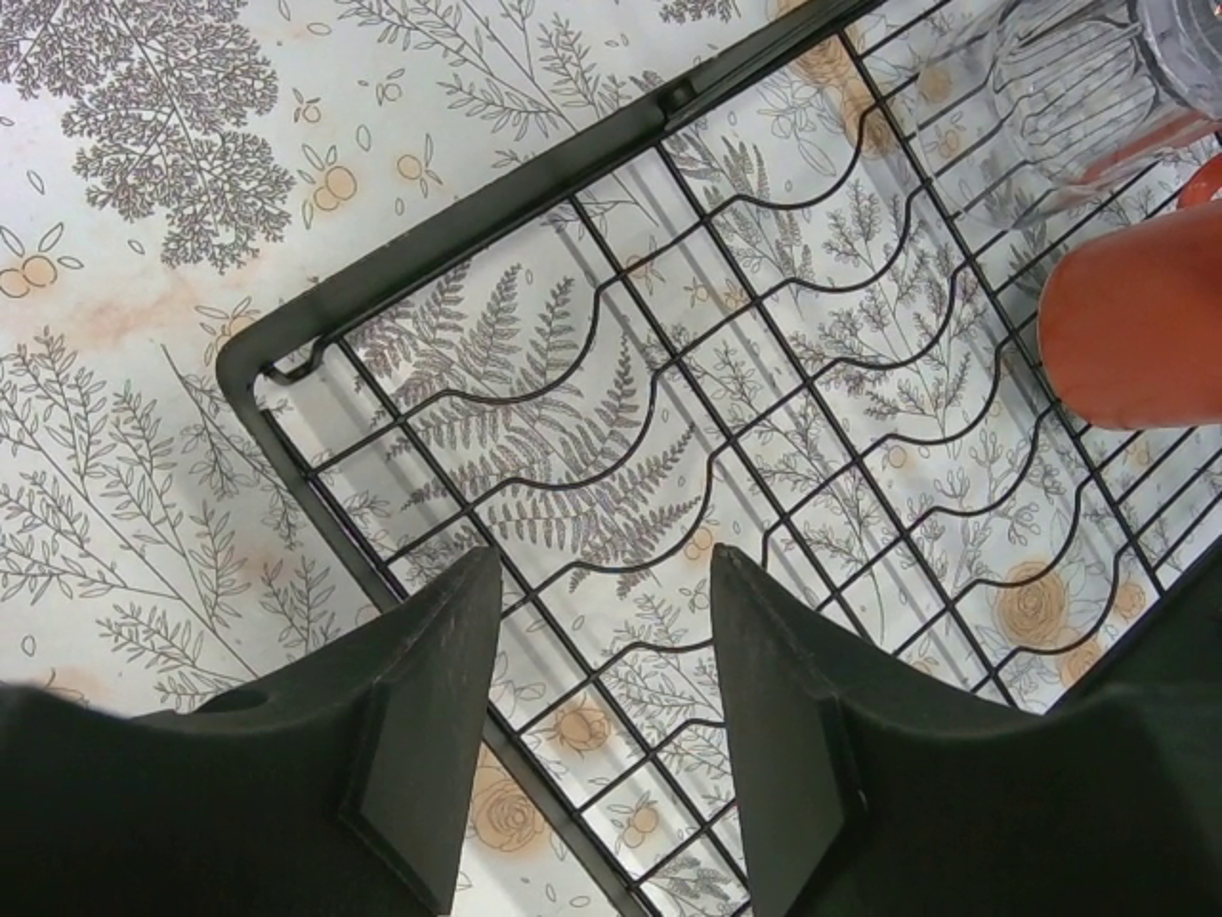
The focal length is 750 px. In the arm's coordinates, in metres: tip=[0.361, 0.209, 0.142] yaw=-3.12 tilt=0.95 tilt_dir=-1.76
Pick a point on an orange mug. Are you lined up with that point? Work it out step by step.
Orange mug: pixel (1131, 304)
Going straight down, the gripper lands at: (512, 534)
Offset right in the image ≈ 0.209 m
Offset up in the image ≈ 0.083 m
Image right, in the arm's axes = (cos(yaw), sin(yaw)) = (cos(-3.12), sin(-3.12)) = (-1.000, -0.022)
Image up, in the arm's axes = (-sin(yaw), cos(yaw)) = (0.022, -1.000)
Move = offset right · image right + offset up · image up = 0.209 · (-1.000, -0.022) + 0.083 · (0.022, -1.000) = (-0.207, -0.088) m
New position = tip + move = (0.361, 0.209) + (-0.207, -0.088) = (0.154, 0.121) m
Length of the move = √((-0.207)² + (-0.088)²) = 0.225 m
Lined up (within 0.02 m)? 0.225 ≥ 0.02, so no
